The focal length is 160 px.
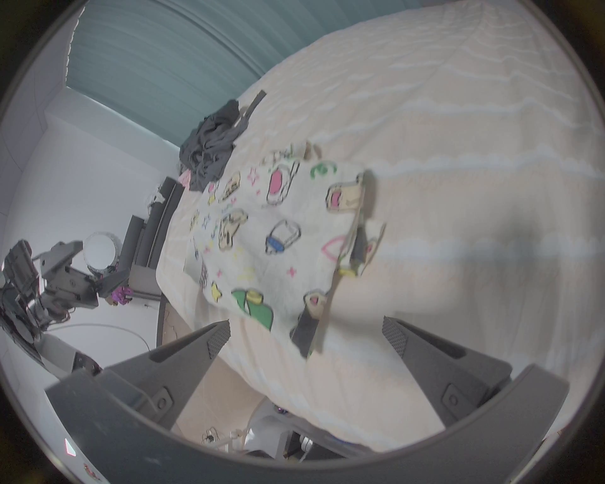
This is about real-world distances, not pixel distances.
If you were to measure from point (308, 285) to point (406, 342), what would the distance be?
0.267 ft

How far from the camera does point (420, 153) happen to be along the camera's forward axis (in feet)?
0.388

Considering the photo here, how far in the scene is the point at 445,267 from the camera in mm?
90

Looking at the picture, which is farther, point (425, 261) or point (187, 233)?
point (187, 233)

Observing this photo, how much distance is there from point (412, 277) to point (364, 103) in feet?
0.761

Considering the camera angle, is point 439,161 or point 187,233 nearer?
point 439,161

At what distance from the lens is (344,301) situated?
12.3cm

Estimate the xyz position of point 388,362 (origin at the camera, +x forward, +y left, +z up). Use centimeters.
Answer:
(8.9, -6.0, -8.3)

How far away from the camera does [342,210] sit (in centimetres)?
12.5

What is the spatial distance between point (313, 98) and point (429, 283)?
364 mm

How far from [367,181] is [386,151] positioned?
1.60 inches

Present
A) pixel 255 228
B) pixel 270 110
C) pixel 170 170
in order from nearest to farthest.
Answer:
1. pixel 255 228
2. pixel 270 110
3. pixel 170 170

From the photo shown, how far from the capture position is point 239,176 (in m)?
0.213

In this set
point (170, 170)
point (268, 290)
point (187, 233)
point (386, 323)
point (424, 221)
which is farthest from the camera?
point (170, 170)

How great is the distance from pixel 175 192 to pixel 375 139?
249.2 cm

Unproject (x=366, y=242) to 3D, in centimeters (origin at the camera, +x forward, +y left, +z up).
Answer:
(12.4, -5.1, 0.0)

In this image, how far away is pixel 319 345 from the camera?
4.84 inches

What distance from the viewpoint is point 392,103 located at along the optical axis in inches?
5.87

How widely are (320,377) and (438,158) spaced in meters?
0.216

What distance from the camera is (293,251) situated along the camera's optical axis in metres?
0.139

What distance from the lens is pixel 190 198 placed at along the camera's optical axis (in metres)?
0.599

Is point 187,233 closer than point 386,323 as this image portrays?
No

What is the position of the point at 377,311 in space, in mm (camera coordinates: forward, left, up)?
(106, -54, -49)
